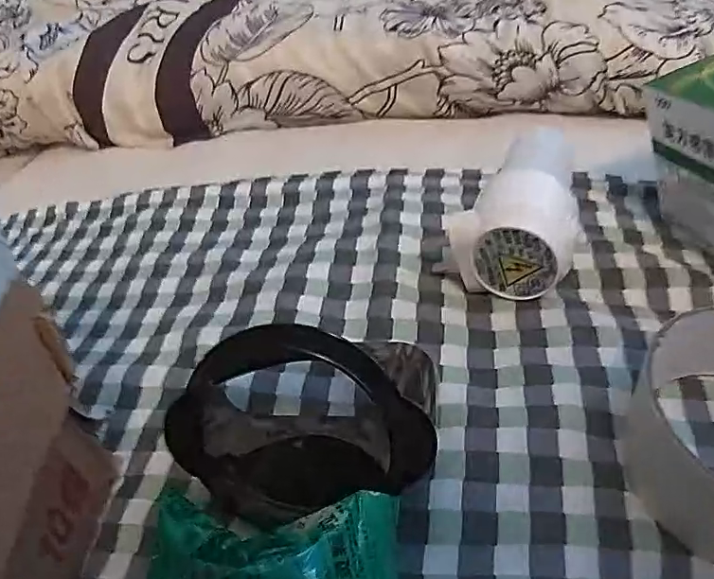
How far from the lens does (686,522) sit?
0.127 metres

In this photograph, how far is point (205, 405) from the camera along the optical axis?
14.6 centimetres

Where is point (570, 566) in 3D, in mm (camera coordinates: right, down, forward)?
(55, 68, 129)

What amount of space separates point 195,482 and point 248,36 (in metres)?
0.356

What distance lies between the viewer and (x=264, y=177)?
1.145 feet

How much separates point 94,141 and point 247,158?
0.180 metres

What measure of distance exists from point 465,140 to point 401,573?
277mm

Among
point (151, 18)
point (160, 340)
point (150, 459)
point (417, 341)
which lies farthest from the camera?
point (151, 18)

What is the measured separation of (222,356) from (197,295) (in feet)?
0.358

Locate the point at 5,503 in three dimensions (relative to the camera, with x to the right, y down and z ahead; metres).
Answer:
(-0.083, 0.044, 0.111)

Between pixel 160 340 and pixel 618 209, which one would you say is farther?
pixel 618 209

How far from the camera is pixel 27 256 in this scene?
0.312 metres

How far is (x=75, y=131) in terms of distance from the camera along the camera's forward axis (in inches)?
18.07

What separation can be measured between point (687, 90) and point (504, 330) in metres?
0.128

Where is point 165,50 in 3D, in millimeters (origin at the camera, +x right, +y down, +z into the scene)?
(-156, -205, 439)

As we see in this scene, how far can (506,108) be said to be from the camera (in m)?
0.379

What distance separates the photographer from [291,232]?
0.277 m

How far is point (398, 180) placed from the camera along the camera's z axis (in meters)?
0.298

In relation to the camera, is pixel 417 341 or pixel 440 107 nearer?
pixel 417 341

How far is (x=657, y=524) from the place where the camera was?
136 mm

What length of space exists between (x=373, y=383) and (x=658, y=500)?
0.084 m

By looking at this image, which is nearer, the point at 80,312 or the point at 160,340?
the point at 160,340

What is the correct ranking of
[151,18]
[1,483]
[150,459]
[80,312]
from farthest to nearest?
[151,18] > [80,312] > [150,459] > [1,483]
